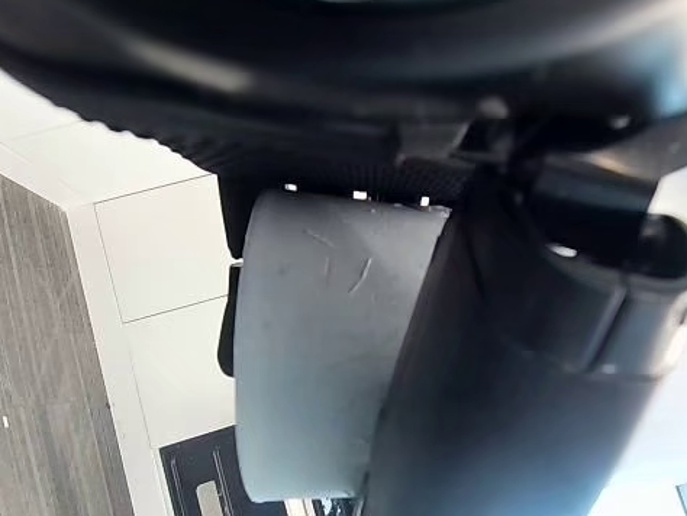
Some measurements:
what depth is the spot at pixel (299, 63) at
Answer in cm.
4.9 centimetres
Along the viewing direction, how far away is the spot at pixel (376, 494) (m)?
0.080 metres
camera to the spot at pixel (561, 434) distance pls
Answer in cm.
5.9 centimetres
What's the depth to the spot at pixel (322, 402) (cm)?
9.2 centimetres
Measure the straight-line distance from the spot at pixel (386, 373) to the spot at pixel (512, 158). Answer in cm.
5.2 centimetres
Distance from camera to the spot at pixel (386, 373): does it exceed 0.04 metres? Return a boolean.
true
